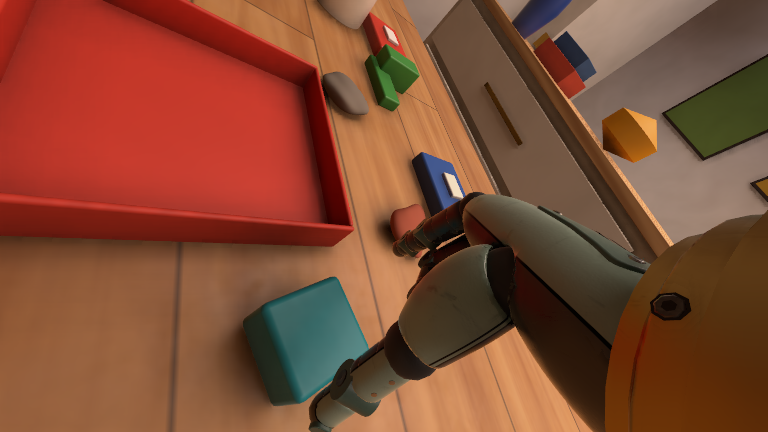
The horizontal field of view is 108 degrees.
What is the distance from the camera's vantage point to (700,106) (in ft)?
8.632

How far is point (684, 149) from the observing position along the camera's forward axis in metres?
2.702

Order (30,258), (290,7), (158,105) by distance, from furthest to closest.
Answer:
(290,7)
(158,105)
(30,258)

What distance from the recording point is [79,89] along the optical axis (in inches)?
6.24

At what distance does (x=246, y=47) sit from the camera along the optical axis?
0.799 ft

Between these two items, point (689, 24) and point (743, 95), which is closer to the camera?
point (743, 95)

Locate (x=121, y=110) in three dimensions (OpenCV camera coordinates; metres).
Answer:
(-0.155, -0.062, 0.168)

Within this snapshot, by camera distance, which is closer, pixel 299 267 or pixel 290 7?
pixel 299 267

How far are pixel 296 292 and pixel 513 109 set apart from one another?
1.302 metres

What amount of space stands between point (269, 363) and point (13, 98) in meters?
0.180

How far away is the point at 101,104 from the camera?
0.162m

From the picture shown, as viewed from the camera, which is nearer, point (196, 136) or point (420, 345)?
point (420, 345)

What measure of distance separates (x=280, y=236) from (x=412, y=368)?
5.09 inches

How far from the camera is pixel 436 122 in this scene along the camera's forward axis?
0.506m

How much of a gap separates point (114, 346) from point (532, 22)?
5.261 ft

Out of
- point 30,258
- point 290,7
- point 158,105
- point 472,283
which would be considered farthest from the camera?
point 290,7

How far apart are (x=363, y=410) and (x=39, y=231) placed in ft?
0.506

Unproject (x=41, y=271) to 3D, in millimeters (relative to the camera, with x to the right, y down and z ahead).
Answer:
(-146, 24, 121)

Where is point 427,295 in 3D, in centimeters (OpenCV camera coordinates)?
(1.2, 2.3, 8.1)

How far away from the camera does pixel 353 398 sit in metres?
0.096

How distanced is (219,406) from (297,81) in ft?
0.889

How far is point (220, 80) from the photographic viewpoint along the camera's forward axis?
0.744 feet

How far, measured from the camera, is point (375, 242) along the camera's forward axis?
0.260m
